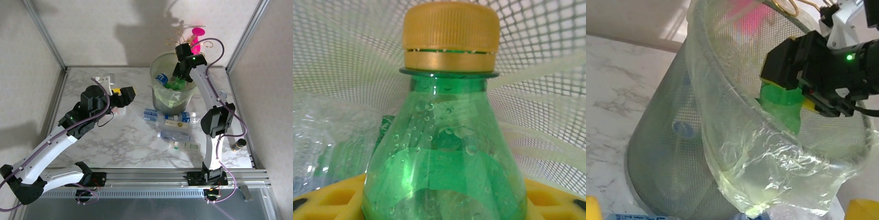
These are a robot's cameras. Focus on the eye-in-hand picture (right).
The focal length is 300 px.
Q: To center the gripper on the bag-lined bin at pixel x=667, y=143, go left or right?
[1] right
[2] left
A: 2
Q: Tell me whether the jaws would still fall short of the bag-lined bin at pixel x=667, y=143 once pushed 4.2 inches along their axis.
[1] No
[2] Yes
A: 2
